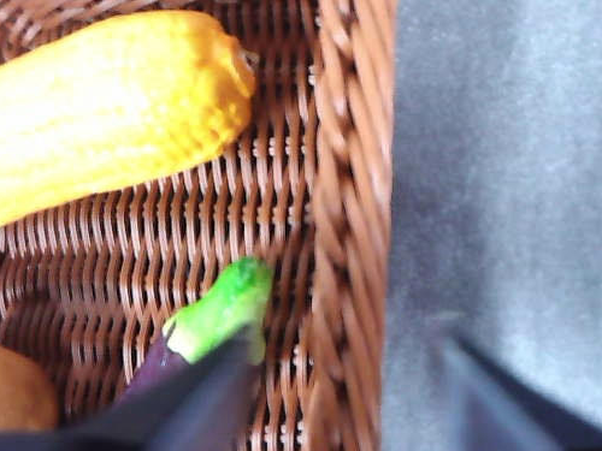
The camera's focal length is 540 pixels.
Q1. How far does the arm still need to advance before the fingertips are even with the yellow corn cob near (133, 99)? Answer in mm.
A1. 20 mm.

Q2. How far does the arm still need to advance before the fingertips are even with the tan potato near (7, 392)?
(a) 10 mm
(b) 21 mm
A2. (a) 10 mm

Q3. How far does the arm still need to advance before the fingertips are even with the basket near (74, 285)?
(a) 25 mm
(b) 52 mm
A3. (b) 52 mm

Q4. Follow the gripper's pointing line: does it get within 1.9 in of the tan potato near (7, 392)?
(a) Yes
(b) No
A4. (b) No

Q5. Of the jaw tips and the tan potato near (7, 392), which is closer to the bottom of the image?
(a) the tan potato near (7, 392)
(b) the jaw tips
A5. (a) the tan potato near (7, 392)

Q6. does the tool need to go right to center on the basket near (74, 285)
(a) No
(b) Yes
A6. (a) No

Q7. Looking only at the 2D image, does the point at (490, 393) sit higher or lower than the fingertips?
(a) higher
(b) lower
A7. (b) lower

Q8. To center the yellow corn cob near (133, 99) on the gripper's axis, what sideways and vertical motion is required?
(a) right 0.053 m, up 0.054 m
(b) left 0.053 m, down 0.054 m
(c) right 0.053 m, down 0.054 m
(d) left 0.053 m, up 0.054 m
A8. (d) left 0.053 m, up 0.054 m

